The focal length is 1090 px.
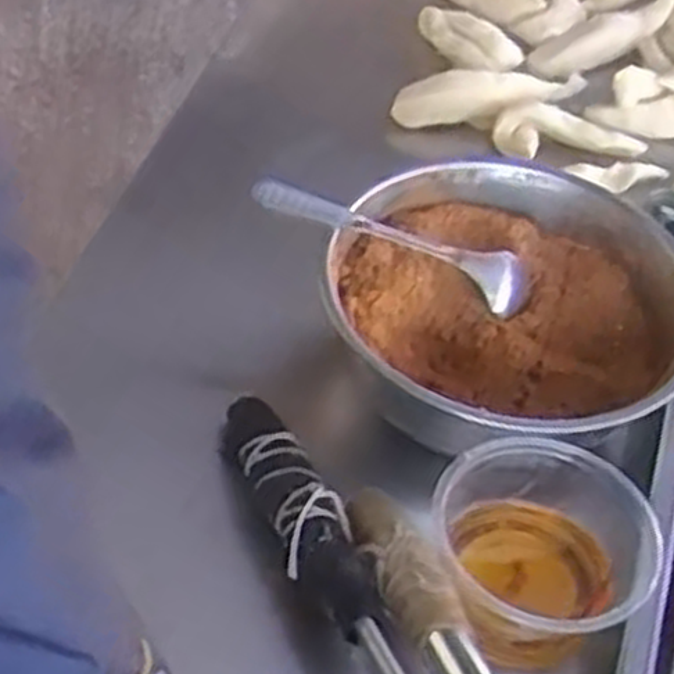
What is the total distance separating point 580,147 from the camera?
0.746 meters

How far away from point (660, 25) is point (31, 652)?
74.3cm

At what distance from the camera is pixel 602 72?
78.6 cm

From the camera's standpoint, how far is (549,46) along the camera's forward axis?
798 mm

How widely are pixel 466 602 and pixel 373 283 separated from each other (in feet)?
0.576

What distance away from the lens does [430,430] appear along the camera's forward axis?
1.738 feet

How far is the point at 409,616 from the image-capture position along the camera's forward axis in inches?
17.67

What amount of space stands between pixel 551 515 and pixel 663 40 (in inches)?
18.10

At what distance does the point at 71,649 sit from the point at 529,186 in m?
0.445

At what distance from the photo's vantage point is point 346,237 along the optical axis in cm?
55.6

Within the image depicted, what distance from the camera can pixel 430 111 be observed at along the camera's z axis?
29.10 inches

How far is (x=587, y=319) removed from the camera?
23.12 inches

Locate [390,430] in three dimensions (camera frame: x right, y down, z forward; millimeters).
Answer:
(27, 49, 572)

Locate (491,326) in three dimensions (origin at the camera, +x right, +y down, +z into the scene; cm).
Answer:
(7.6, -0.4, 56.5)

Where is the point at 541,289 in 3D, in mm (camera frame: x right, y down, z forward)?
(104, -23, 585)

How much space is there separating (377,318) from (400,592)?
0.482ft

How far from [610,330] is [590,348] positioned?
0.054 ft

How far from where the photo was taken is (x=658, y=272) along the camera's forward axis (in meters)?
0.593
